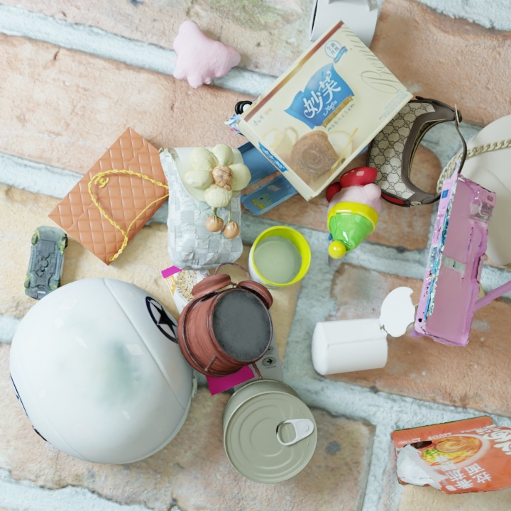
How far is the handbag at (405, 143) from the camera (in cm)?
96.6
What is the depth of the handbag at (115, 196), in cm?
93.7
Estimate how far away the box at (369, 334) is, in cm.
92.2
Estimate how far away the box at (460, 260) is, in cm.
87.1
